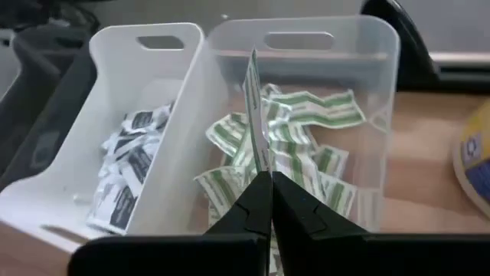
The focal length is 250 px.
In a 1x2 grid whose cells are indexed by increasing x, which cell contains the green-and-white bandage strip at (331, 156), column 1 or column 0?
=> column 1
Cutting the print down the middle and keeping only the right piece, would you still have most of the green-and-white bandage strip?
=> yes
